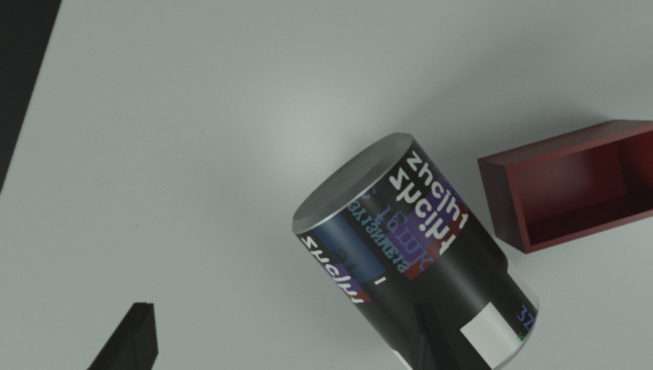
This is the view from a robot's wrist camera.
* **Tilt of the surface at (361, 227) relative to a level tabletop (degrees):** 13°
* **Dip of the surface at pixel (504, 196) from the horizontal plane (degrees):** 90°
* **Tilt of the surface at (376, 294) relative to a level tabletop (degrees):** 40°
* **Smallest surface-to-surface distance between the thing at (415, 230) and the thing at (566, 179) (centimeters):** 0.8 cm
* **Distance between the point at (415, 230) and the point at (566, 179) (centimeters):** 12.4 cm
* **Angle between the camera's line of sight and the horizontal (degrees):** 81°
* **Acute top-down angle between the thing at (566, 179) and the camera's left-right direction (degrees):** 16°
